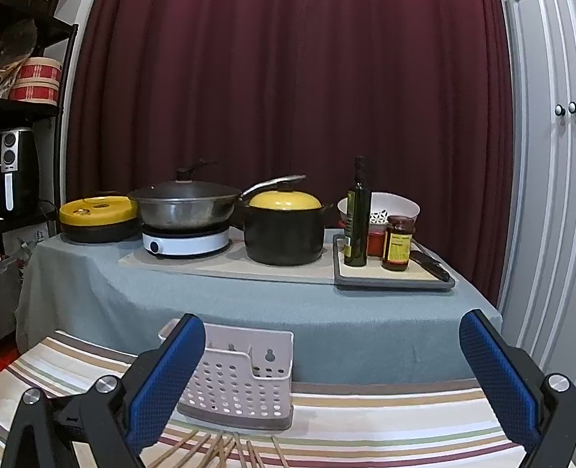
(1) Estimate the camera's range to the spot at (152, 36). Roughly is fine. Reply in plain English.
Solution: The spot at (152, 36) has a depth from the camera of 104 cm.
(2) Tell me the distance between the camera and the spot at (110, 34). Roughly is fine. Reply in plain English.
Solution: The range from the camera to the spot at (110, 34) is 101 cm.
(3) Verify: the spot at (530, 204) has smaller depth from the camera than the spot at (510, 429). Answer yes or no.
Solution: no
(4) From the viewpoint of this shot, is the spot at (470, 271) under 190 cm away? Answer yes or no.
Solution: yes
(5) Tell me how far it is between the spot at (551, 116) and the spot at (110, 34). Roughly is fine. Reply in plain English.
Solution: The distance separating the spot at (551, 116) and the spot at (110, 34) is roughly 174 cm.
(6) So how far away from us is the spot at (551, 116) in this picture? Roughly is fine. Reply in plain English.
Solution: From the viewpoint of this photo, the spot at (551, 116) is 69 cm away.
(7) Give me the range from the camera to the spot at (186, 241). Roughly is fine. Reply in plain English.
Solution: The spot at (186, 241) sits 77 cm from the camera.
